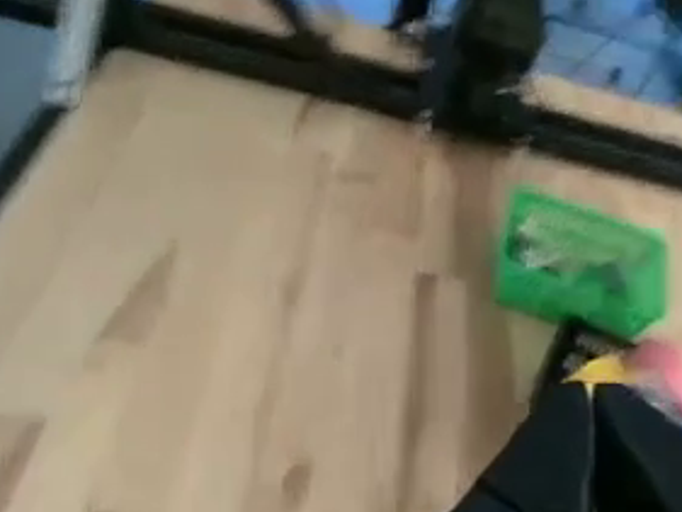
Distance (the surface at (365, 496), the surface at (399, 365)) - 4.6in
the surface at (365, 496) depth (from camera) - 20.9in
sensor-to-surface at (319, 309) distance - 25.3in
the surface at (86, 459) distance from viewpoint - 20.7in
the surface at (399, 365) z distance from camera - 24.2in
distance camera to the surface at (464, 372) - 24.3in
